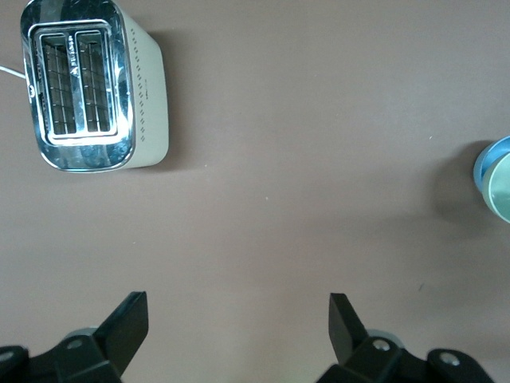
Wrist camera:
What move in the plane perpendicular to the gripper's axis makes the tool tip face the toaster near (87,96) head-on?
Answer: 24.6 cm to the left, 18.4 cm up
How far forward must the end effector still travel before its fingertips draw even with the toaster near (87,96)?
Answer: ~31.4 cm
